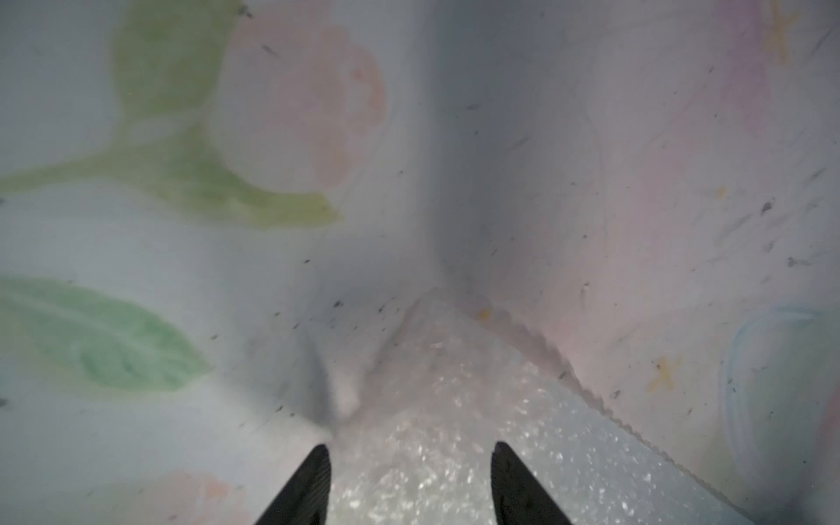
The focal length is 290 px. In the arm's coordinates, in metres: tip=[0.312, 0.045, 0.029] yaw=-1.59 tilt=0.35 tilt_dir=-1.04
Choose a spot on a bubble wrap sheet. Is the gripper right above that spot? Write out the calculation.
Bubble wrap sheet: at (453, 394)
Where the gripper would land: (400, 413)
Error right in the image ≈ 0.021 m
Error up in the image ≈ 0.003 m
Image right, in the arm's axes = (cos(yaw), sin(yaw)) = (cos(-1.59), sin(-1.59)) = (-0.019, -1.000)
Image up, in the arm's axes = (-sin(yaw), cos(yaw)) = (1.000, -0.019)
Move = error right × image right + error up × image up = 0.021 × (-0.019, -1.000) + 0.003 × (1.000, -0.019) = (0.003, -0.021) m
Goal = tip + move = (0.312, 0.045) + (0.003, -0.021) = (0.315, 0.024) m
Distance to move = √(0.003² + (-0.021)²) = 0.021 m
Lined up (within 0.02 m)? 0.021 ≥ 0.02, so no
